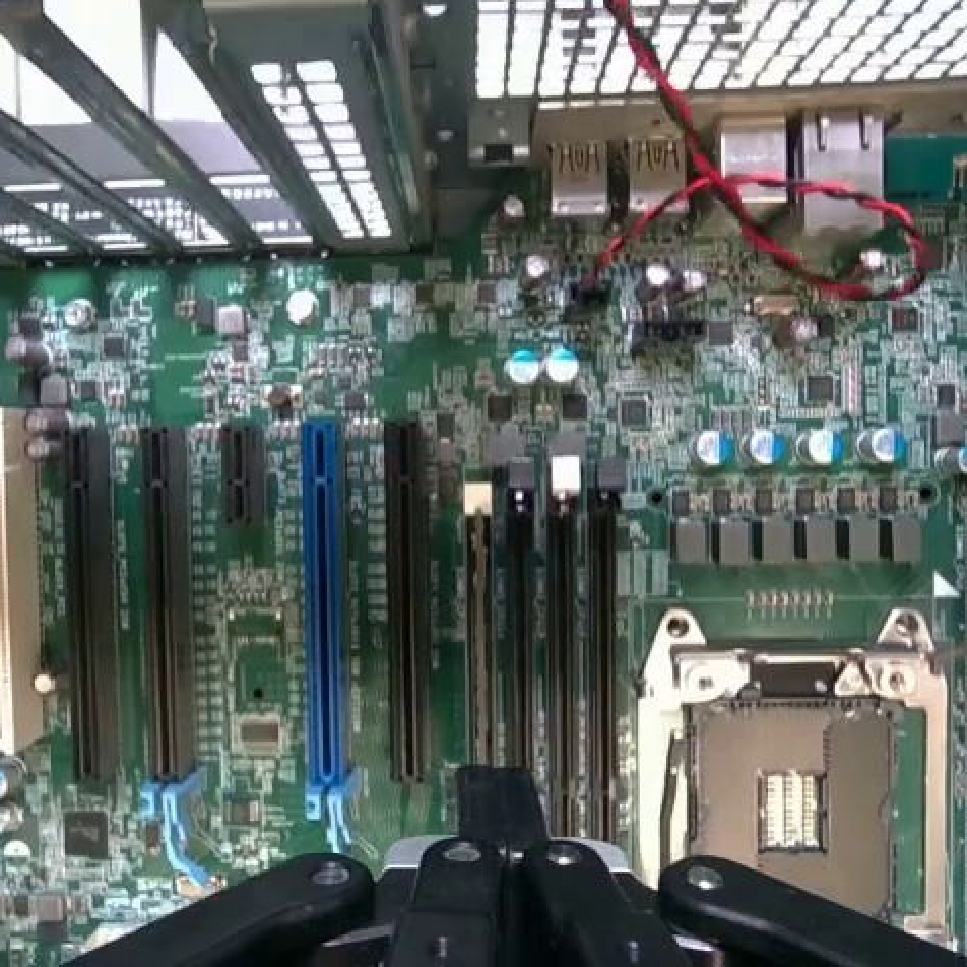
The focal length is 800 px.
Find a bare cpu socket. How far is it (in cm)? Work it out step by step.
Position in the image: (789, 777)
Endpoints: (638, 776), (947, 776)
Span in the image = 947 - 638 = 309 px
Physical span: about 7.7 cm
Depth = focal length * physical span / span in the image = 800 * 7.7 / 309 = 19.9 cm
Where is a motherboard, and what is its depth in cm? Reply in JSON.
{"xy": [756, 358], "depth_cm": 19.9}
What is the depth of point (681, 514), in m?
0.201
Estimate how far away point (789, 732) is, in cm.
19.9
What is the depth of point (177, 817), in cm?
19.5
